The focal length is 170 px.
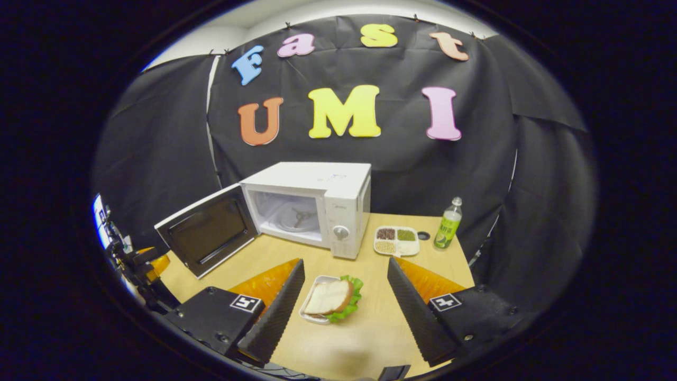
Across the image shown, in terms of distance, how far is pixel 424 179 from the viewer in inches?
28.53

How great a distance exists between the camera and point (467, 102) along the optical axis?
1.667ft

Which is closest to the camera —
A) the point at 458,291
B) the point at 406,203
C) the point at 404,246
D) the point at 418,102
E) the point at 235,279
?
the point at 458,291

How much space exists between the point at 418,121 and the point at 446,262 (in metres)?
0.651

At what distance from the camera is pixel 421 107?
0.609m

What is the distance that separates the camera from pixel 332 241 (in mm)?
466

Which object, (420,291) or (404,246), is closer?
(420,291)

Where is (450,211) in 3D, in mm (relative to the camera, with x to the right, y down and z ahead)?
(336, 57, 436)

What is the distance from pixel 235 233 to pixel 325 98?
0.792m

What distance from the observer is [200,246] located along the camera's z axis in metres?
0.382

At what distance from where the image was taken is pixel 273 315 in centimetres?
6.2

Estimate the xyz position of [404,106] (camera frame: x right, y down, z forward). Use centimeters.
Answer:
(29.4, -45.8, 63.9)

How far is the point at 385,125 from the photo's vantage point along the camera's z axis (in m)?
0.700

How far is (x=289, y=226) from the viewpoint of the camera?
1.951ft

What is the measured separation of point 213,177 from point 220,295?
1051mm

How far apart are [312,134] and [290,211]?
0.439 m

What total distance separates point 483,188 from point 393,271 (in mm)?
867

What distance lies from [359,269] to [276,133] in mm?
824

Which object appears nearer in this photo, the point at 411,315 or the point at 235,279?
the point at 411,315

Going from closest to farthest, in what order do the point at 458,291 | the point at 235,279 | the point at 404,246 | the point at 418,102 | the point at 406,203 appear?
the point at 458,291
the point at 235,279
the point at 404,246
the point at 418,102
the point at 406,203

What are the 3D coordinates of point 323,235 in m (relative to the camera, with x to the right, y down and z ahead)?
(-0.048, 0.139, 0.497)

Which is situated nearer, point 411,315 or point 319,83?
point 411,315

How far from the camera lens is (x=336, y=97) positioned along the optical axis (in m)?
0.709
